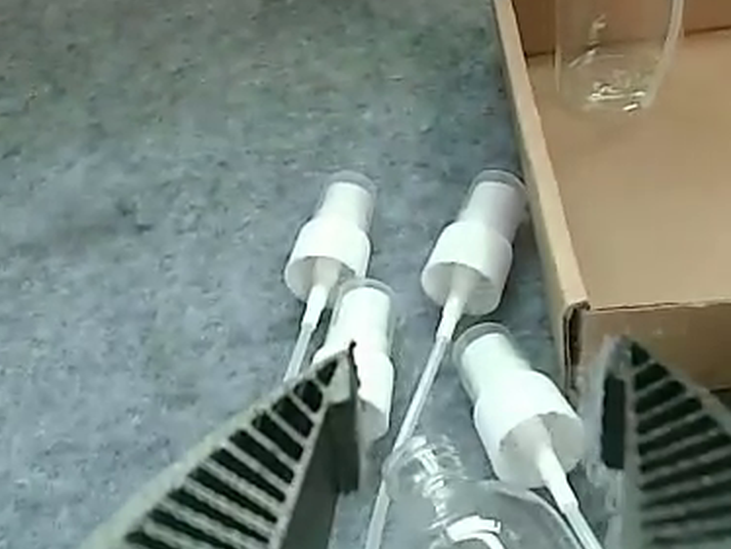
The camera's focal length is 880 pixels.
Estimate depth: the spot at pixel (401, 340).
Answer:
~0.250 m
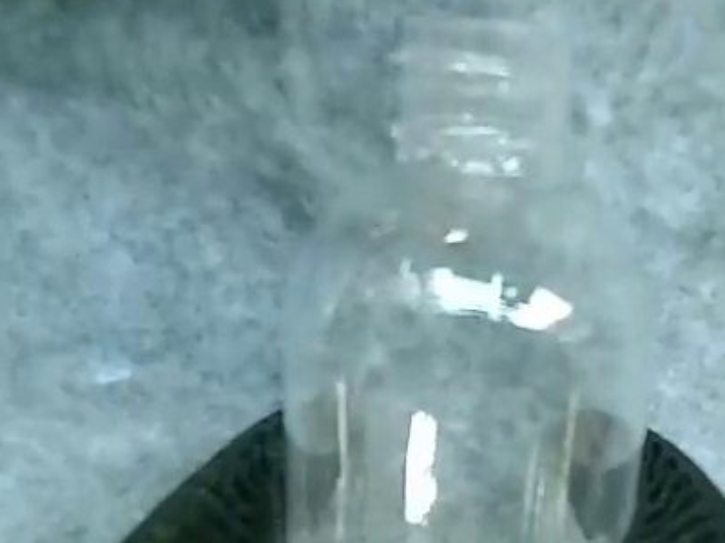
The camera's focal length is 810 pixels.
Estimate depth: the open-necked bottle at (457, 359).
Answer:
~0.105 m
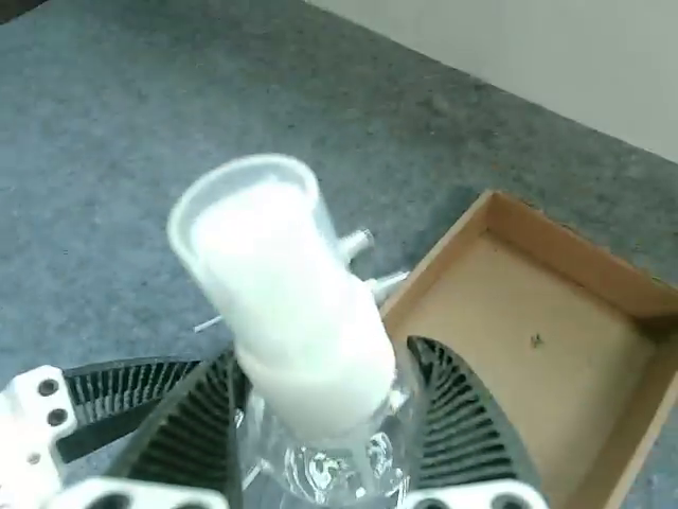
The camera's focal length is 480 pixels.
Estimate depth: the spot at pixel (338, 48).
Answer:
~0.482 m
